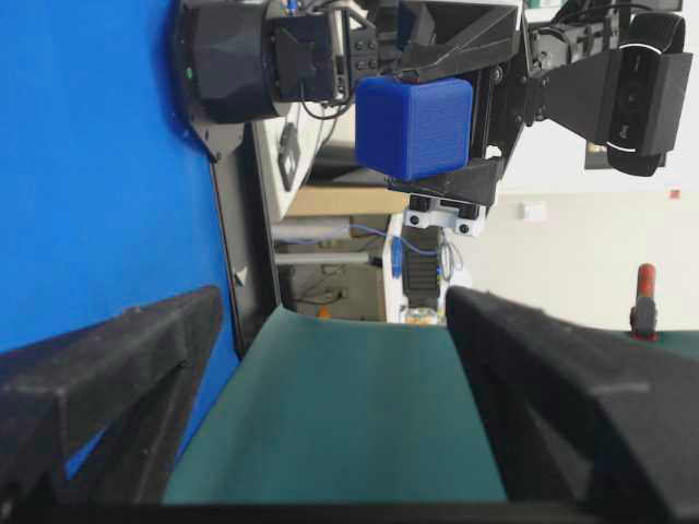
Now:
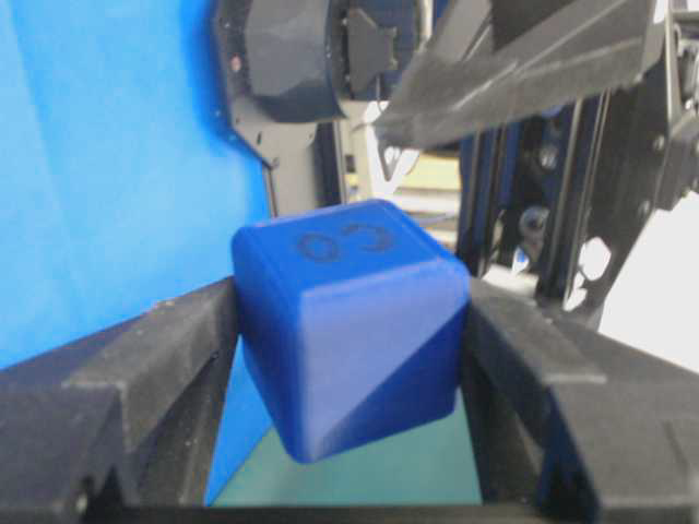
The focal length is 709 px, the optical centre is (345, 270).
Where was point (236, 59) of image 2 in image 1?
[189, 69]
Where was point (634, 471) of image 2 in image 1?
on the gripper
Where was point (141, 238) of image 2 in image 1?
[126, 210]
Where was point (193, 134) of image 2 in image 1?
[156, 131]
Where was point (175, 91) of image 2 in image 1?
[143, 94]
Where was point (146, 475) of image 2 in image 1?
on the gripper
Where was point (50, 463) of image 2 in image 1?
on the gripper
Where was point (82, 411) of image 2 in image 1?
on the gripper
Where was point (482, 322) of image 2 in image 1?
on the gripper
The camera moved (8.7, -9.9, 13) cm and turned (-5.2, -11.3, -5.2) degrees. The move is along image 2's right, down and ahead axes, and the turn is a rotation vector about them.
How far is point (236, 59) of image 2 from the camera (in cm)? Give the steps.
Same point in image 1: (189, 69)
Lens distortion: small
With the camera's turn undone = (189, 69) rotated by (5.2, 11.3, 5.2) degrees = (350, -5)
Disparity in x = 350 − 236 = 114 px
Pixels from centre = 350 − 345 = 5 px
Depth = (focal length × move right − pixels from centre × move ahead) ÷ disparity = (709 × 8.7 − 5 × 13) ÷ 114 = (6168.3 − 65) ÷ 114 = 6103.3 ÷ 114 = 53.5 cm
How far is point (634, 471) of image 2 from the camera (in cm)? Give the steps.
Same point in image 1: it moves with the camera, so can't triangulate
Depth ≈ 7.7 cm
